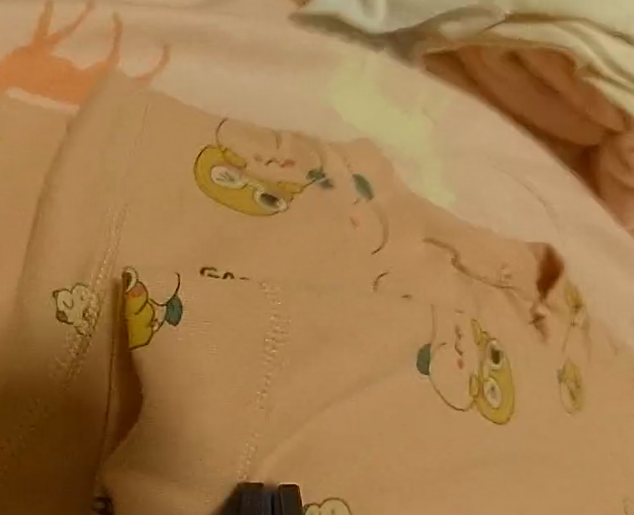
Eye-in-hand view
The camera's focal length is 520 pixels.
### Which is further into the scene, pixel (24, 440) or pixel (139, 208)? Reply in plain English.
Pixel (139, 208) sits farther back.

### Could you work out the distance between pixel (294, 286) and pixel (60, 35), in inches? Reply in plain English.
Around 4.6 inches.

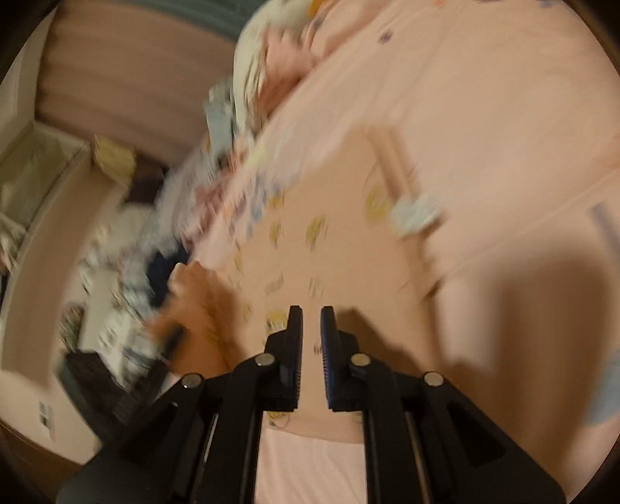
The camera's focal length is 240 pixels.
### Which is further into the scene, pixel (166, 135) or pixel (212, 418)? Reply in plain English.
Pixel (166, 135) sits farther back.

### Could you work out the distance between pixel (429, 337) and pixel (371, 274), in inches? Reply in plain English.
Around 1.9 inches.

